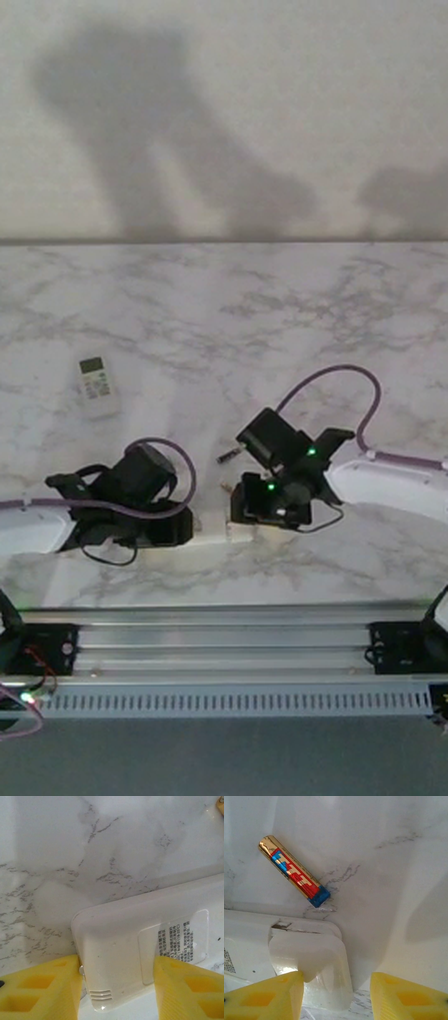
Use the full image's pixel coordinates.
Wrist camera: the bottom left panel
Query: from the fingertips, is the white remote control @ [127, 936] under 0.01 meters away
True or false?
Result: false
